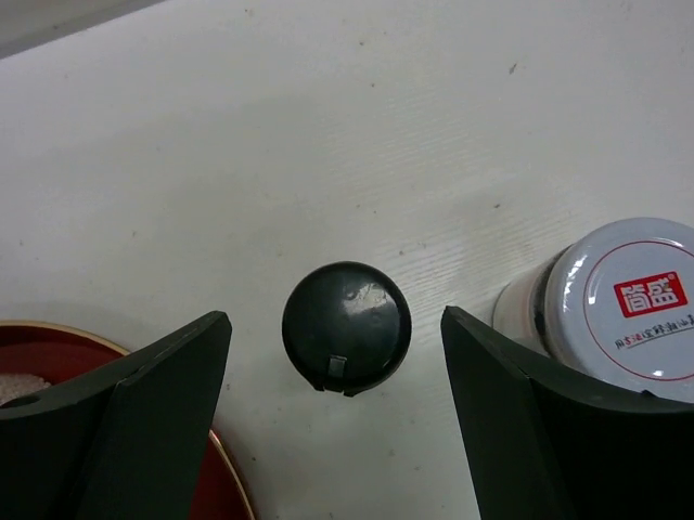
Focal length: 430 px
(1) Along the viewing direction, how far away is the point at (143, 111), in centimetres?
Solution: 27.8
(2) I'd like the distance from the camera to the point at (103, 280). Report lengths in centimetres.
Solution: 25.5
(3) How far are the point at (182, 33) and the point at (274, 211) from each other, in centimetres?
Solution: 15.0
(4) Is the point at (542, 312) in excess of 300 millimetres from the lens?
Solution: no
